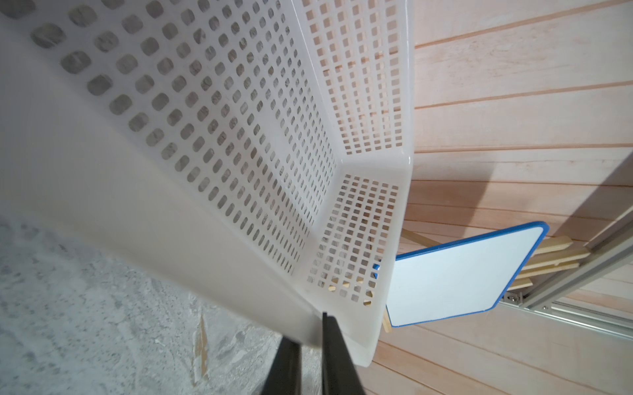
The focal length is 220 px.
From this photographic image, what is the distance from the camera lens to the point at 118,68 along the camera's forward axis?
94mm

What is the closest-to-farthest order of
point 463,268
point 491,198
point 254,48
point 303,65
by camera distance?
point 254,48 → point 303,65 → point 463,268 → point 491,198

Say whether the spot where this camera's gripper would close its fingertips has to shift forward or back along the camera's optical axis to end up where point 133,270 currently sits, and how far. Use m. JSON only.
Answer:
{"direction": "forward", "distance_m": 0.029}

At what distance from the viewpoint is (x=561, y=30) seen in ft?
0.57

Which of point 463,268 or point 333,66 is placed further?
point 463,268

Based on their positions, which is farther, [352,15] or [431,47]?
[431,47]

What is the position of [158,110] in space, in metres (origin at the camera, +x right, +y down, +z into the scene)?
(-0.075, -0.041, 0.109)

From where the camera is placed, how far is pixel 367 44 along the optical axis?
18.9cm

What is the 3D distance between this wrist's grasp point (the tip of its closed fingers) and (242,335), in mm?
143

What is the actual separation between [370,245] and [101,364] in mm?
220

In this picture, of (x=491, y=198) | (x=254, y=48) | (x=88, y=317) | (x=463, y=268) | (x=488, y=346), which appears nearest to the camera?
(x=88, y=317)

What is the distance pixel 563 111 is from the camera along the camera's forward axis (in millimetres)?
219

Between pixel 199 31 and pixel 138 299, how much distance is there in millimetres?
146

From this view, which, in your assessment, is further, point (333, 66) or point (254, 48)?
point (333, 66)

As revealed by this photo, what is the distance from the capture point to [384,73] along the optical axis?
0.660 feet

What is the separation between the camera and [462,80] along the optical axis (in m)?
0.23

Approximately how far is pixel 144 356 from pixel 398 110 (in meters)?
0.27

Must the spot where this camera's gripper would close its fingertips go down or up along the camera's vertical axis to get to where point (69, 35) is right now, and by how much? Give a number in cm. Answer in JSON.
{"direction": "up", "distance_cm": 10.7}

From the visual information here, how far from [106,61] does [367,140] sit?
0.23 metres

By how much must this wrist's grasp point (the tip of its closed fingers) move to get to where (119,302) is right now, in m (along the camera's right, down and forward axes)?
(-0.105, 0.002, 0.025)

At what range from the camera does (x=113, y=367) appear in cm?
12.1

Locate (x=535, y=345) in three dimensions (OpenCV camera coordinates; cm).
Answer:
(52.9, 31.9, 52.0)

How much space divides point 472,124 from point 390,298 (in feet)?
0.83

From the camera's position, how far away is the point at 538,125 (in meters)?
0.24

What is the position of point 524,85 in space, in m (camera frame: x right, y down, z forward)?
(0.205, -0.104, 0.213)

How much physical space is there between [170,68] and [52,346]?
0.440 ft

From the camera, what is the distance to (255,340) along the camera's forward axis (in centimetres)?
22.0
